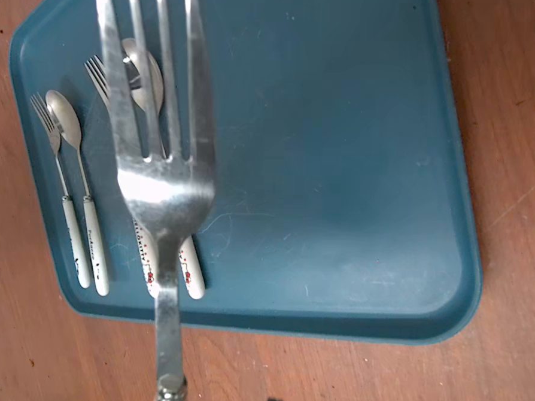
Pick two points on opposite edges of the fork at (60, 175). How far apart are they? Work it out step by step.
True size ~ 17.3 cm
Edge pixels: (40, 98), (90, 282)
Apparent size = sqrt((90 - 40)**2 + (282 - 98)**2) = 191 px
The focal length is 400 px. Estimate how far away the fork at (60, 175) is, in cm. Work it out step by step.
Depth = focal length * true size / apparent size = 400 * 17.3 / 191 = 36.2 cm
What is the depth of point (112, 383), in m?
0.401
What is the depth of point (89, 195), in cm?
35.7
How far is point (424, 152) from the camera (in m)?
0.187
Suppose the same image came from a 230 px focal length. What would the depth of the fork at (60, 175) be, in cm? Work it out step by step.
Depth = focal length * true size / apparent size = 230 * 17.3 / 191 = 20.8 cm
